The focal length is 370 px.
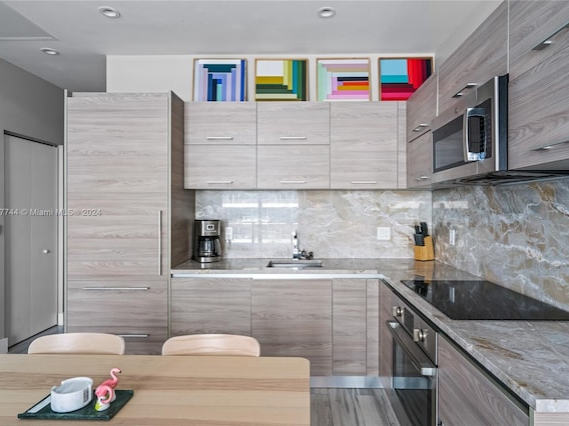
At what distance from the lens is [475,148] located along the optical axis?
160cm

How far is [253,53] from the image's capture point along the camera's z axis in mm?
3187

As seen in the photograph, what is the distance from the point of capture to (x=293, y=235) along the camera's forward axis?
3243mm

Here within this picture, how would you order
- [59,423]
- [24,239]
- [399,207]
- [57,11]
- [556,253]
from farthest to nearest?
1. [24,239]
2. [399,207]
3. [57,11]
4. [556,253]
5. [59,423]

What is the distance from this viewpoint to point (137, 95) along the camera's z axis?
2713mm

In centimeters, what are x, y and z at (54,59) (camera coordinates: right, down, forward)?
(-208, -139, 341)

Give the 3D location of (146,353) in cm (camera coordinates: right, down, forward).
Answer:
(-98, 101, 267)

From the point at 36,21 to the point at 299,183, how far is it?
221cm

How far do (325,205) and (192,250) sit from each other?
121cm

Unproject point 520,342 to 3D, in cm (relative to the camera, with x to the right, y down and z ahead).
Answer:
(77, 42, 118)

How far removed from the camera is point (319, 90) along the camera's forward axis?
3152 mm

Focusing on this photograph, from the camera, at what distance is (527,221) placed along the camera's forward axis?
1.87 m

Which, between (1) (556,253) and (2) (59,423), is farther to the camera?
(1) (556,253)

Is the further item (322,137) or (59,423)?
(322,137)

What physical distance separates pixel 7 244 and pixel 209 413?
3.54 metres

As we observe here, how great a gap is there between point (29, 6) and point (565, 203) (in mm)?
3322

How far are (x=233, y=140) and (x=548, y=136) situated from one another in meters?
2.18

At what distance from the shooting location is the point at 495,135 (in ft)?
4.86

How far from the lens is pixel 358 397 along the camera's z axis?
8.50 ft

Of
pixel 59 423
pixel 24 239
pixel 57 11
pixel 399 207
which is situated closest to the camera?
pixel 59 423

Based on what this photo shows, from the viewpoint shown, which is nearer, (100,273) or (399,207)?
(100,273)

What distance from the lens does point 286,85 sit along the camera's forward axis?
3137mm

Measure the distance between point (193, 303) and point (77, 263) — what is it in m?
0.89
